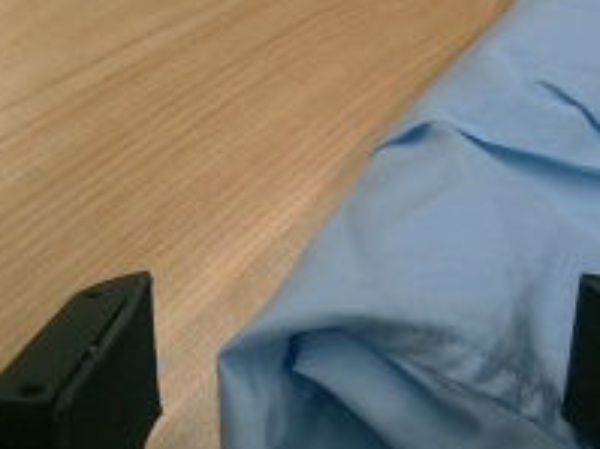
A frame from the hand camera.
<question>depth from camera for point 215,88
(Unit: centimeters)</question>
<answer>About 17.6 centimeters.</answer>
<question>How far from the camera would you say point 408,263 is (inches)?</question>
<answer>About 4.1 inches.</answer>
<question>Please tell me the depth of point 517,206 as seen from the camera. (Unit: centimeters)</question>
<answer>About 12.4 centimeters.</answer>
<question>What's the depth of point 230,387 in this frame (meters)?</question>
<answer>About 0.098 meters.</answer>
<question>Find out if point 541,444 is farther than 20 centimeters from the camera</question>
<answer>No.</answer>
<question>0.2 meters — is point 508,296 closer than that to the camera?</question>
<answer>Yes.</answer>
